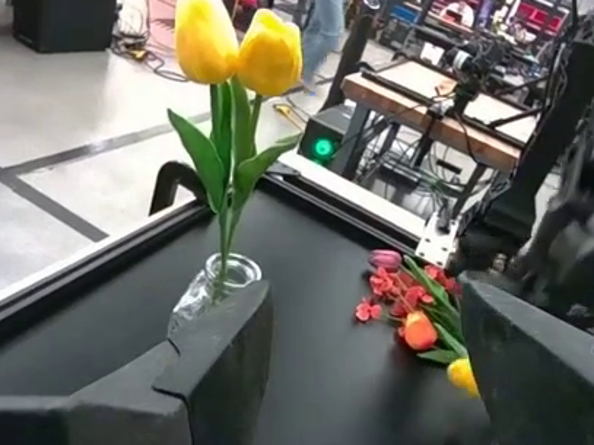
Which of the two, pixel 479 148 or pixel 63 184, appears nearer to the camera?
pixel 479 148

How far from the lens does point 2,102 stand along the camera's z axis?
8.358 ft

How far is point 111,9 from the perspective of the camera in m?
3.406

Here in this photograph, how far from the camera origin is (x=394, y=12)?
466.6 cm

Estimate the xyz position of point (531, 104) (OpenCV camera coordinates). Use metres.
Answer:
(0.986, -0.496, 1.911)

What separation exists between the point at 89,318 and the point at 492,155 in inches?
53.65

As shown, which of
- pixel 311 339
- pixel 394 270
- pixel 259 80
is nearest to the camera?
pixel 259 80

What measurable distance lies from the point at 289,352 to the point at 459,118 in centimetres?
137.0

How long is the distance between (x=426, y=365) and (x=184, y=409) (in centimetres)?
54.6

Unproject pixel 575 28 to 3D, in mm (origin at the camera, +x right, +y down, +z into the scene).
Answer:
(344, -240, 557)

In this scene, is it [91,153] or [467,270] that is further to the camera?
[91,153]

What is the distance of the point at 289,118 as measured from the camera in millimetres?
3550

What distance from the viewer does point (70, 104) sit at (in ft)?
9.058

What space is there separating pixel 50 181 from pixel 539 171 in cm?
203.5

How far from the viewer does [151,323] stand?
49.2cm

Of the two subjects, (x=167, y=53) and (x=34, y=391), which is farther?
(x=167, y=53)

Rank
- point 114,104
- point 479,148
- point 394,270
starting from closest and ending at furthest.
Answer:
point 394,270 < point 479,148 < point 114,104

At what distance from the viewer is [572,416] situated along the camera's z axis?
0.208 ft

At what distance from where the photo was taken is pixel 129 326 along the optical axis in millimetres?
481

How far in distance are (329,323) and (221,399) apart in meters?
0.507

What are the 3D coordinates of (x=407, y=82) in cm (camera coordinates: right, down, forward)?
(44.4, -55.9, 185.9)

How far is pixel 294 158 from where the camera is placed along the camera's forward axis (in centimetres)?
90.8

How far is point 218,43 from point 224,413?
0.716 feet
